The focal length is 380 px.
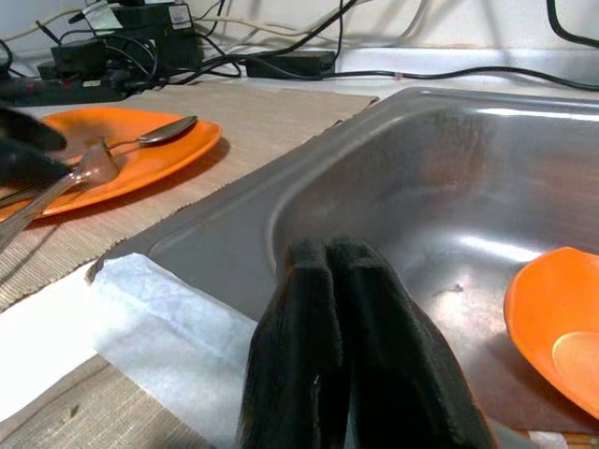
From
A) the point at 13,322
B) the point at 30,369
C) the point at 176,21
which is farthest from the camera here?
the point at 176,21

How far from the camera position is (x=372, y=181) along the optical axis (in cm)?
36.4

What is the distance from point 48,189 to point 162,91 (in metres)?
0.36

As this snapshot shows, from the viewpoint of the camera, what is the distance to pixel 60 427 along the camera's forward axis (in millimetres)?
105

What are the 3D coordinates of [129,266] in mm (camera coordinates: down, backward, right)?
(21, -170, -77)

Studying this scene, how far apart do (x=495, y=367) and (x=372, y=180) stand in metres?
0.20

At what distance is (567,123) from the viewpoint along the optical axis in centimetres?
36.1

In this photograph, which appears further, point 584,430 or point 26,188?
point 584,430

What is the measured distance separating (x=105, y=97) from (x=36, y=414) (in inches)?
20.49

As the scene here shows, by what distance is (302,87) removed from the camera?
20.33 inches

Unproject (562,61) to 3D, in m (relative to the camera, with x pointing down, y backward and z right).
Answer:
(-0.180, -0.422, 0.301)

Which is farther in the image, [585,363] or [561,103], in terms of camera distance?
[561,103]

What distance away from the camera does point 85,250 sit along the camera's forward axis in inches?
7.41

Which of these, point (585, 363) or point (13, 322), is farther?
point (585, 363)

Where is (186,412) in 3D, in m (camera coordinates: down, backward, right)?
(0.055, -0.106, -0.032)

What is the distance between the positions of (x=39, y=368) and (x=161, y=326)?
0.04 metres

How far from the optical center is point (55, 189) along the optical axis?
0.763ft

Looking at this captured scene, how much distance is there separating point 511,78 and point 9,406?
20.98 inches

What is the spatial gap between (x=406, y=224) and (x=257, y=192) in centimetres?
24.2

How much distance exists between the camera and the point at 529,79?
0.44 m

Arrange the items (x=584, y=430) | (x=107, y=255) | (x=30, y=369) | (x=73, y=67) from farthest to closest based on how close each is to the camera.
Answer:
(x=73, y=67), (x=584, y=430), (x=107, y=255), (x=30, y=369)

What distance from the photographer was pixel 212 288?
157 millimetres

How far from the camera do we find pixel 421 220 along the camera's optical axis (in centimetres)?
43.7
